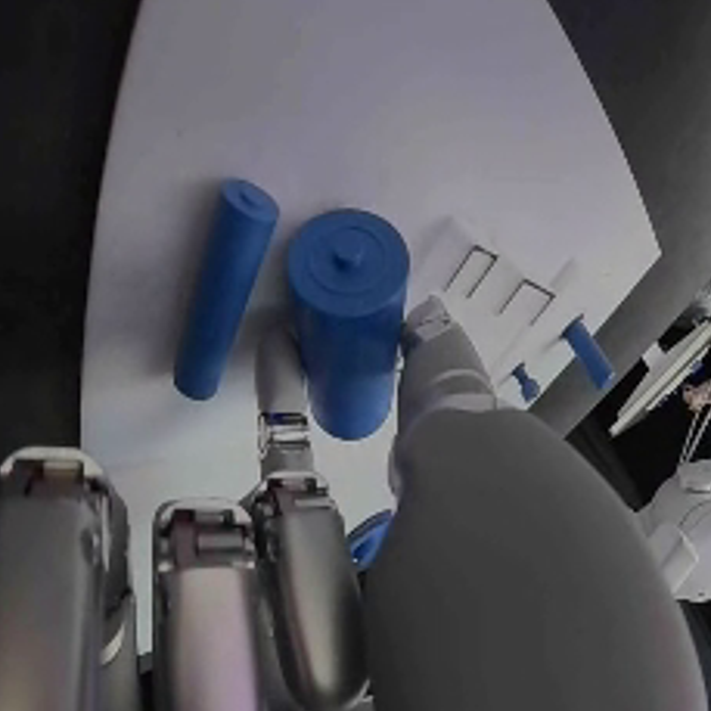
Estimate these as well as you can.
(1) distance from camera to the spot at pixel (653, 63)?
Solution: 155 mm
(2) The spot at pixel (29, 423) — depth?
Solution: 106 mm
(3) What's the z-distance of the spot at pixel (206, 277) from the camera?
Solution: 98 mm
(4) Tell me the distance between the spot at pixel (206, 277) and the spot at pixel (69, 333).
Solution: 43 mm
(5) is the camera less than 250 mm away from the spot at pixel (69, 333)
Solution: yes
